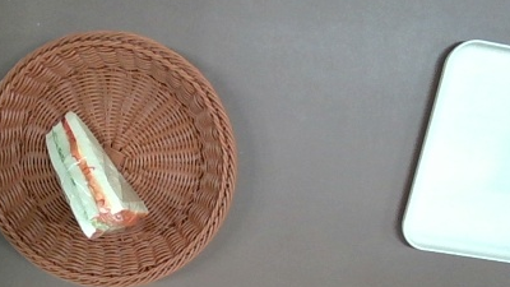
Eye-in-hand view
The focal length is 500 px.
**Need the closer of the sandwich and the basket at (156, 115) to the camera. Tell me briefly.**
Going with the sandwich.

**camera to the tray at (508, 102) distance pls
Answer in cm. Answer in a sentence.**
That's 61.0 centimetres.

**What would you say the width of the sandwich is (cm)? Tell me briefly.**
Probably around 6.3 centimetres.

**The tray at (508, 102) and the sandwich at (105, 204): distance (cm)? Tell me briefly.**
50.7 centimetres

